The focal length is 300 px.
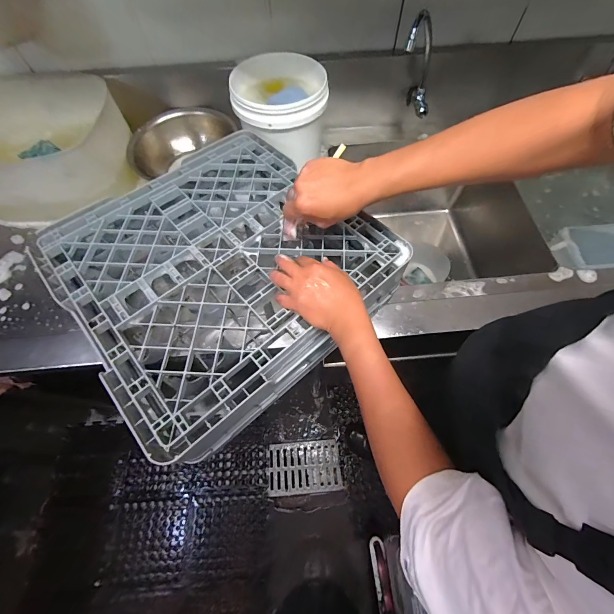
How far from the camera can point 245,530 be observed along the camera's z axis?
3.871 feet

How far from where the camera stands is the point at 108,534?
1137 millimetres

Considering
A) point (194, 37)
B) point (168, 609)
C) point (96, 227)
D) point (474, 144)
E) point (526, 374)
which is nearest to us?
point (526, 374)

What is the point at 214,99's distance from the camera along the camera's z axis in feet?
2.675

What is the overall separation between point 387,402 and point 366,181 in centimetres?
28.3

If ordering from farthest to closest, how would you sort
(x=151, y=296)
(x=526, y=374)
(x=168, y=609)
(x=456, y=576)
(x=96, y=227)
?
1. (x=168, y=609)
2. (x=96, y=227)
3. (x=151, y=296)
4. (x=526, y=374)
5. (x=456, y=576)

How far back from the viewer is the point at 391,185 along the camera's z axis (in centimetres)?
38.3

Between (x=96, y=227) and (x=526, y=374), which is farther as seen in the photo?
(x=96, y=227)

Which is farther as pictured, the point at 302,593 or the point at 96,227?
the point at 302,593

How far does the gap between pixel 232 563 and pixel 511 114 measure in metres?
1.505

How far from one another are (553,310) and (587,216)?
694 millimetres

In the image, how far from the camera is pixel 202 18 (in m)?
0.690

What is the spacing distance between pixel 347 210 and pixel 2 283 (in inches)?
31.10

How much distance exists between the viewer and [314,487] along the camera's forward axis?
1251 millimetres

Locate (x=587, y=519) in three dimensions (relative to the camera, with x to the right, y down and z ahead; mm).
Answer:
(163, 124, 170)

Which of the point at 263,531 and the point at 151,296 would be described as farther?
the point at 263,531

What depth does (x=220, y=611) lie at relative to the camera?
3.504 ft

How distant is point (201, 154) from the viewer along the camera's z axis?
25.47 inches

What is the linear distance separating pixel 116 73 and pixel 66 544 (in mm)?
1526

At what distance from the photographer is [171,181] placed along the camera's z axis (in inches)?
23.98

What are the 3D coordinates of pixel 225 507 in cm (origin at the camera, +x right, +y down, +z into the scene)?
(-32.0, 79.7, 119.7)

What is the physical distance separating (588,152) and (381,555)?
123.5 cm

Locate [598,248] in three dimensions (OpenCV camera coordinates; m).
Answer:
(0.765, -0.153, 0.777)
